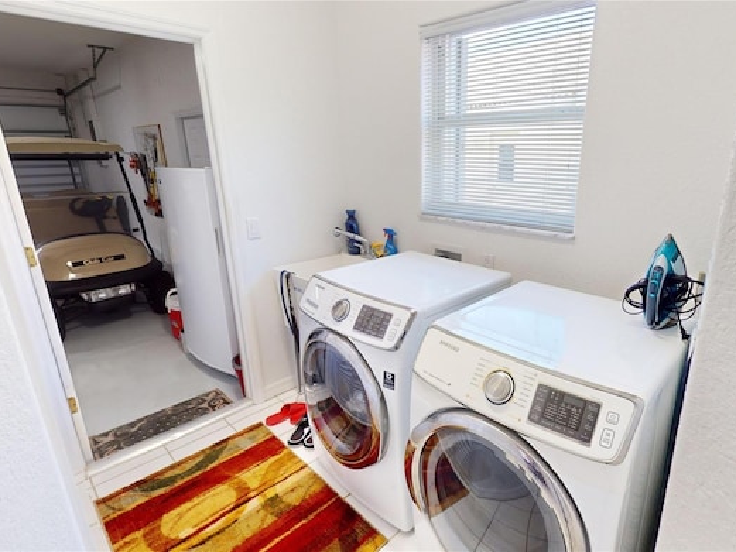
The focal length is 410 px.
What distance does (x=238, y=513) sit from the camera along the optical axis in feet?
6.10

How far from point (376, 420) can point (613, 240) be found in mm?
1201

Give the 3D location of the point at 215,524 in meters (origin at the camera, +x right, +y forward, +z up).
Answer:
(-0.66, 1.81, -1.08)

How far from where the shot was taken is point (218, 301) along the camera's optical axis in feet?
8.67

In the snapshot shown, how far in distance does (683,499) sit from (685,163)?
4.34ft

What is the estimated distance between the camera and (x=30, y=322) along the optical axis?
1.89 meters

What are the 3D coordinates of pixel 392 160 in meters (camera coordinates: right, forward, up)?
(0.15, 2.44, 0.70)

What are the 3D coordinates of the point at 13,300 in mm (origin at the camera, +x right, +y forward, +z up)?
(-641, 781, -44)

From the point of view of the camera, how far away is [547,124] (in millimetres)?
1758

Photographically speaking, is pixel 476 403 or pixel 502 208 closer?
pixel 476 403

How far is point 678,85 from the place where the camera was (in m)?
1.34

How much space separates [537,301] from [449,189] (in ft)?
3.18

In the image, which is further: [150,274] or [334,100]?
[150,274]

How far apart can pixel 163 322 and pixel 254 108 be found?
259 cm

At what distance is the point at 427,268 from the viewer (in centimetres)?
192

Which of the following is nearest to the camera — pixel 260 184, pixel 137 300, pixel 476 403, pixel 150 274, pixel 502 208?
pixel 476 403

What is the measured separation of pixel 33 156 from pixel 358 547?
13.6ft

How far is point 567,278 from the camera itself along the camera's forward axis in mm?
1793

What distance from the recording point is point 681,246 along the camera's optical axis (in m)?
1.44

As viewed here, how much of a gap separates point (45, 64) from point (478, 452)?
6482 millimetres

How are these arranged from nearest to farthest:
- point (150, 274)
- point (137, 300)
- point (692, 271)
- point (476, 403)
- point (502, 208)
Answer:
point (476, 403), point (692, 271), point (502, 208), point (150, 274), point (137, 300)

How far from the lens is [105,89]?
4.95 m

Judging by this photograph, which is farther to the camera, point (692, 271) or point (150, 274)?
point (150, 274)
